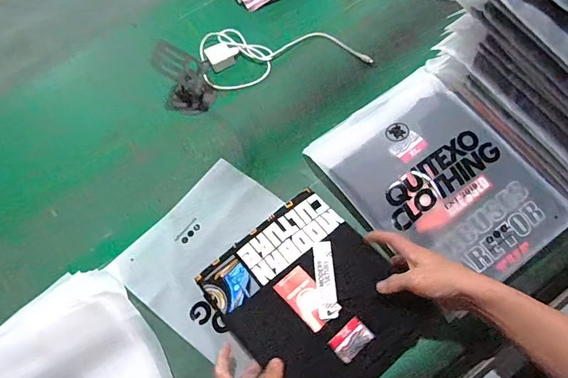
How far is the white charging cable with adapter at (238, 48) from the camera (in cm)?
75.8
